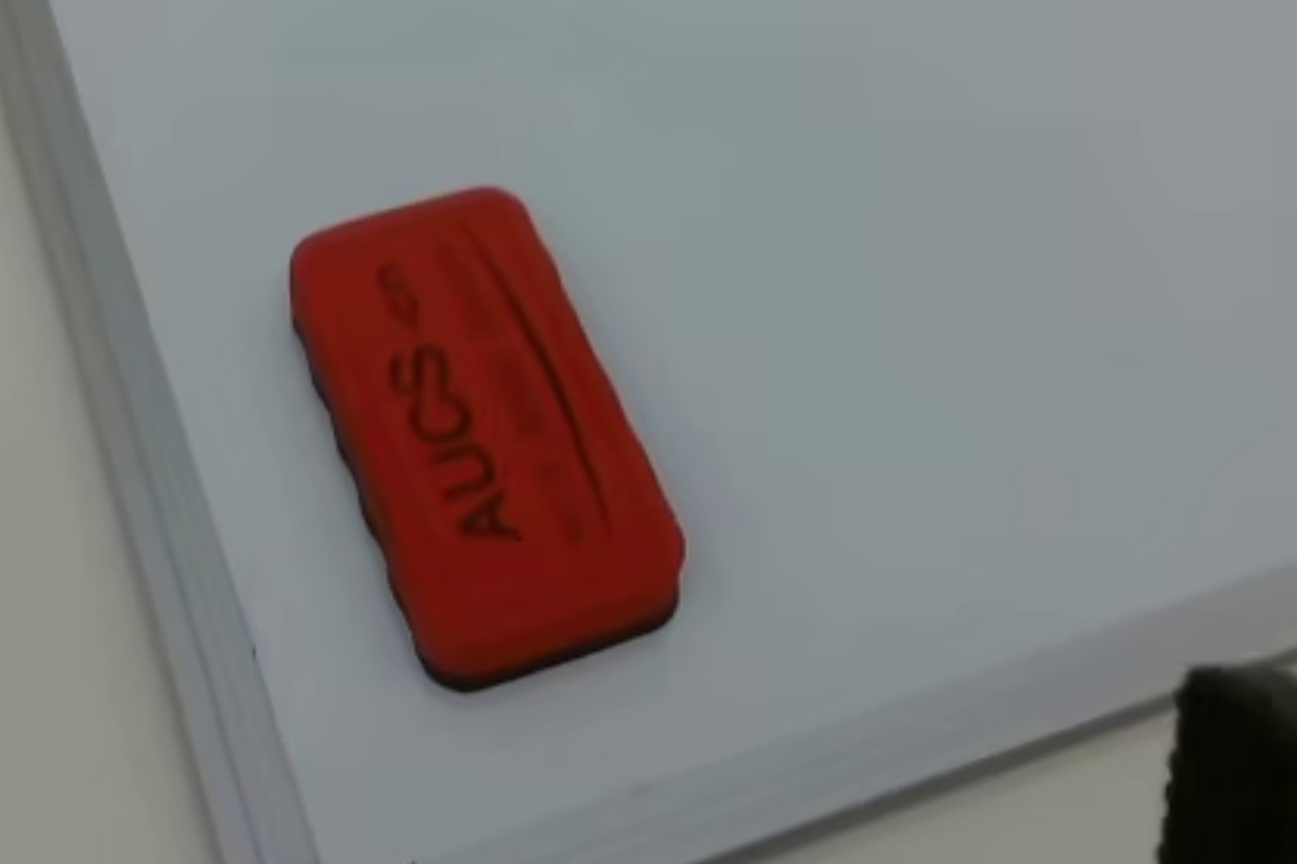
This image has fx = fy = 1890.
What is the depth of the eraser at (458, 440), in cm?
39.5
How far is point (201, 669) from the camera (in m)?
0.375
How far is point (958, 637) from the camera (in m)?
0.382
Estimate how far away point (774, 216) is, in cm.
44.6
